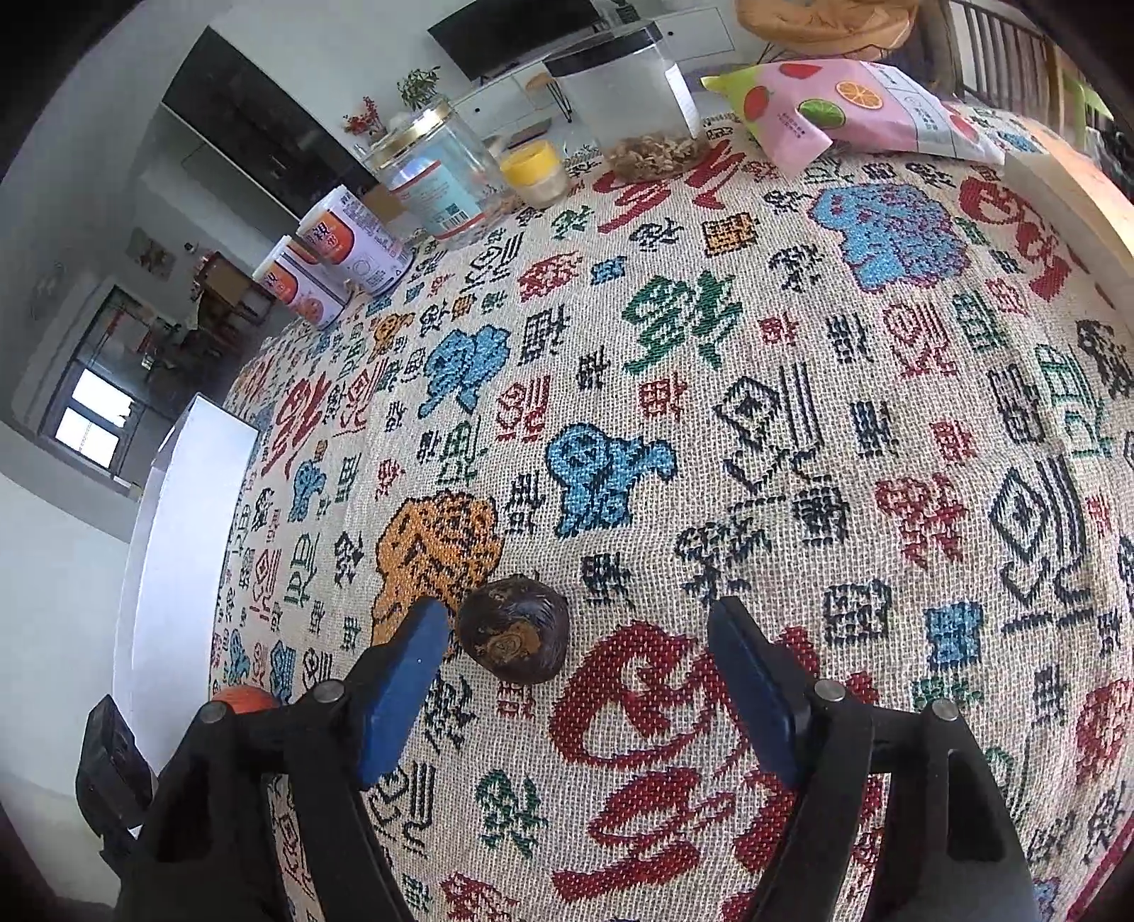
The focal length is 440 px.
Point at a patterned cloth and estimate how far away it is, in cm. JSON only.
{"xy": [840, 398], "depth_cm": 14.3}
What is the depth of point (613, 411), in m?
0.19
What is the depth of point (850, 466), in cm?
13.2
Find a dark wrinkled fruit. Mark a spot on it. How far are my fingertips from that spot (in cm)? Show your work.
Where the fingertips would meet: pixel (577, 608), depth ≈ 12.9 cm
Dark wrinkled fruit: pixel (514, 625), depth ≈ 14.5 cm
Forward = object depth − fingertip depth = 14.5 − 12.9 = 1.6 cm
Right of the fingertips ≈ -2.2 cm
Down from the fingertips ≈ 1.1 cm
Straight-line distance = √(forward² + right² + down²) = √(1.6² + (-2.2)² + 1.1²) = 2.9 cm
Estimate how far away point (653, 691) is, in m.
0.14
